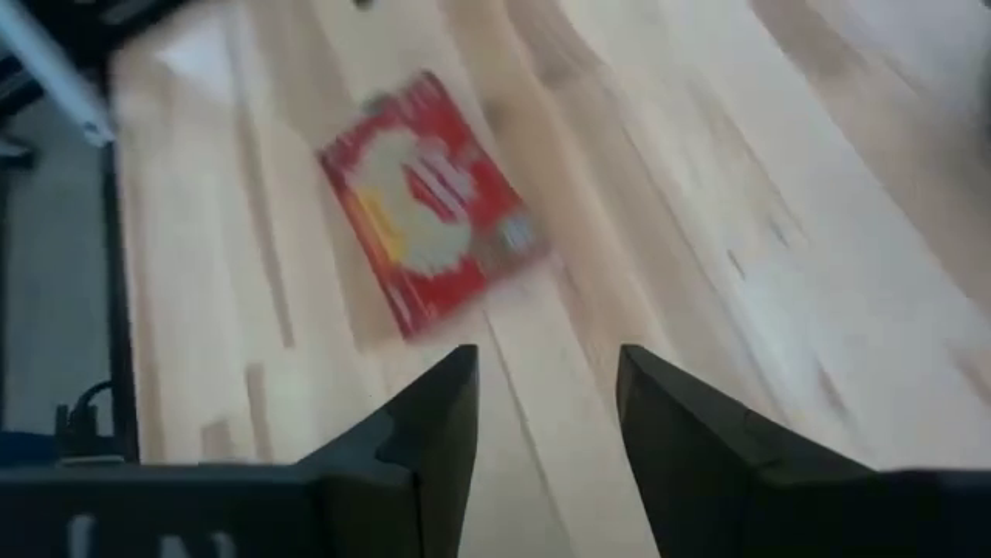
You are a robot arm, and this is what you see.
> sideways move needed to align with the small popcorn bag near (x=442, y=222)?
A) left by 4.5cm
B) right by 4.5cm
A) left by 4.5cm
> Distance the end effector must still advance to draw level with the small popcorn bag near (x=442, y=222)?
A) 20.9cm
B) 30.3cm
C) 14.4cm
A) 20.9cm
